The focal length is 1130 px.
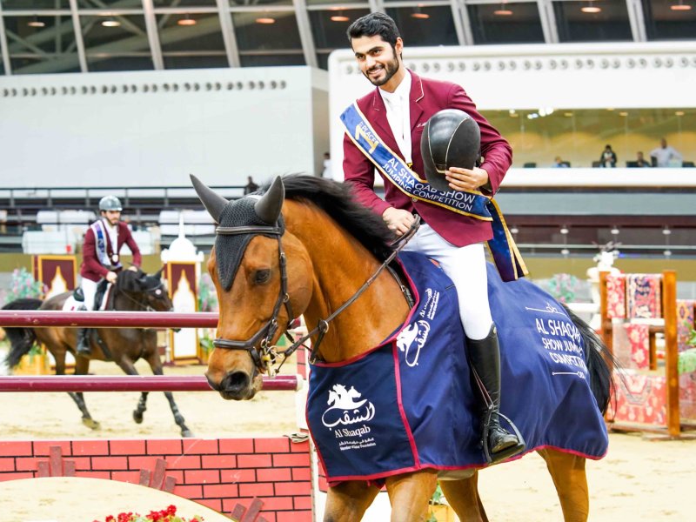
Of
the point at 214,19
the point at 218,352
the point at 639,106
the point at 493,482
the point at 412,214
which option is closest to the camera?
the point at 218,352

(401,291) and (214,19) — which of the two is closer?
(401,291)

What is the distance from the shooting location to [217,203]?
3.45m

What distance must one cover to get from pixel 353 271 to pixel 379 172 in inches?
19.4

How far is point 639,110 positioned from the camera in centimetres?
2460

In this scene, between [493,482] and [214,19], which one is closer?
[493,482]

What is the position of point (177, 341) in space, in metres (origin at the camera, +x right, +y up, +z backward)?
(-2.46, -1.16, -16.29)

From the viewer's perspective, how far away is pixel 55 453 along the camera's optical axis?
4.43m

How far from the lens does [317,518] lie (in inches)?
178

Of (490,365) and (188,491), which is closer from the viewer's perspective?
(490,365)

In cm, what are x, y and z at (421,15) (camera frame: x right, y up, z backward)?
(181, 606, -2778)

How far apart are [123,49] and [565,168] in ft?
40.9

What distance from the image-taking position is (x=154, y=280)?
35.0 ft

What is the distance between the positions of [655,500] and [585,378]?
3.11m

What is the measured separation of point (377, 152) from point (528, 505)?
3948mm

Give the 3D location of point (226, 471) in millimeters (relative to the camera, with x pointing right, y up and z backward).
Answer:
(-483, -840, -4504)

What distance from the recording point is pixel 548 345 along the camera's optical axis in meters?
4.23

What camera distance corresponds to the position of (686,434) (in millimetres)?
9945

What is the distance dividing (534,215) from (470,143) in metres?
21.7

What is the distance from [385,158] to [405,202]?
217 millimetres

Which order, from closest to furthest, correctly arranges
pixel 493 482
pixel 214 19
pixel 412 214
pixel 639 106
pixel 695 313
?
pixel 412 214
pixel 493 482
pixel 695 313
pixel 639 106
pixel 214 19

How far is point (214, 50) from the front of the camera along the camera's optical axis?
29.7 m

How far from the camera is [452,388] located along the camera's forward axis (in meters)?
3.68
